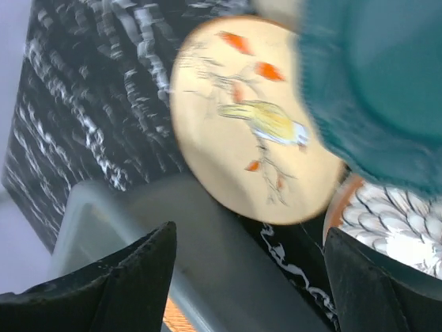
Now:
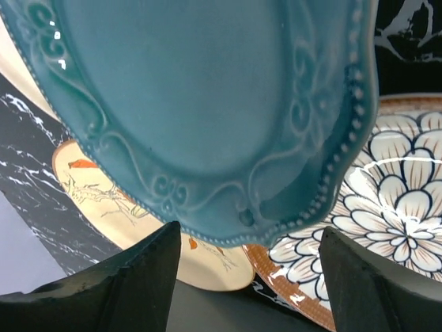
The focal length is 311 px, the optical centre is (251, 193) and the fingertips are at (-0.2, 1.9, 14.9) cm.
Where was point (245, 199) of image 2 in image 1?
[428, 162]
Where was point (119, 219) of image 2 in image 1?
[198, 105]
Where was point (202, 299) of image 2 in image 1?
[213, 207]
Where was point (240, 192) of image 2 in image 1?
[426, 156]
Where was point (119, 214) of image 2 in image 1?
[204, 100]
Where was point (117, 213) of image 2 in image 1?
[202, 98]
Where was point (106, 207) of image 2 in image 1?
[197, 87]
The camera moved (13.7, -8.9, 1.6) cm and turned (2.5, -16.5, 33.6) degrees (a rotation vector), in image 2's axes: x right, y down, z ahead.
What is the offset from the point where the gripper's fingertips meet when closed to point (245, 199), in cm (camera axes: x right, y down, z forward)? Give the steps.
Match in image 1: (428, 162)
Lens distortion: small
Corrected for the turn = (428, 162) rotated by (-2.5, 16.5, -33.6) degrees = (506, 28)
Shift in x = 506 − 245 = 261 px
Pixels from centre = 506 − 251 = 255 px
Depth = (focal length × move right − pixels from centre × move ahead) / shift = (311 × 13.7 − 255 × 1.6) / 261 = (4260.7 − 408) / 261 = 3852.7 / 261 = 14.8 cm
Right of the camera = (x − centre x) × depth / focal length = (245 − 251) × 14.8 / 311 = -0.3 cm
Down from the camera = (y − centre y) × depth / focal length = (199 − 193) × 14.8 / 311 = 0.3 cm
Offset = (right, down, depth) − fingertips = (-0.3, 0.3, 14.8) − (-0.2, 1.9, 14.9) = (-0.1, -1.6, -0.1) cm
Is that point where the fingertips would close? maybe
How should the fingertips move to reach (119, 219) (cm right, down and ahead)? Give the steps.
Match in image 1: (198, 105)
Lens distortion: small
Corrected for the turn = (198, 105) rotated by (-2.5, 16.5, -33.6) degrees = (249, 138)
Shift in x = 249 − 119 = 130 px
Pixels from centre = 249 − 251 = -2 px
Depth = (focal length × move right − pixels from centre × move ahead) / shift = (311 × 13.7 − (-2) × 1.6) / 130 = (4260.7 − (-3.2)) / 130 = 4263.9 / 130 = 32.8 cm
Right of the camera = (x − centre x) × depth / focal length = (119 − 251) × 32.8 / 311 = -13.9 cm
Down from the camera = (y − centre y) × depth / focal length = (219 − 193) × 32.8 / 311 = 2.7 cm
Offset = (right, down, depth) − fingertips = (-13.9, 2.7, 32.8) − (-0.2, 1.9, 14.9) = (-13.7, 0.8, 17.9) cm
Is that point where the fingertips would close? no
